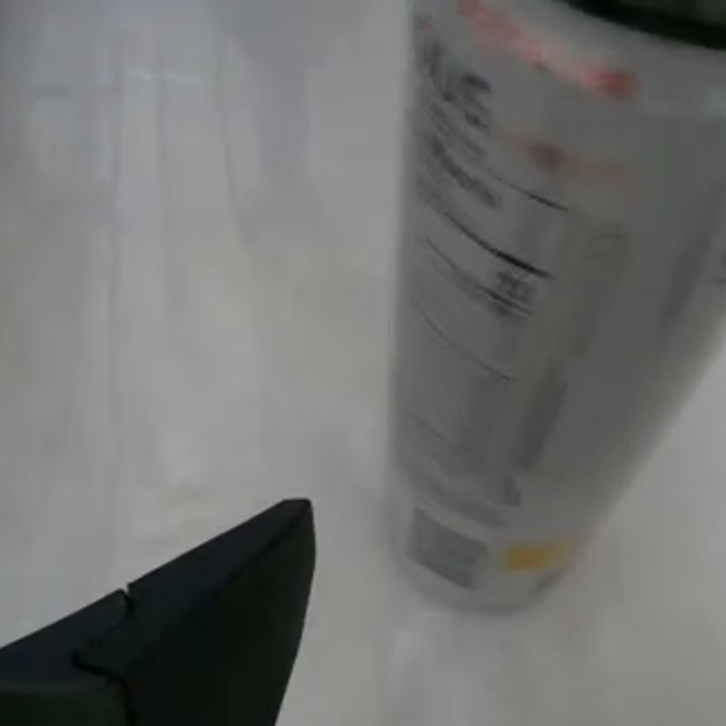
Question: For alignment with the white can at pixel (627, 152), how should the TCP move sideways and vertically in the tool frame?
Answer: right: 0.7 centimetres, up: 5.5 centimetres

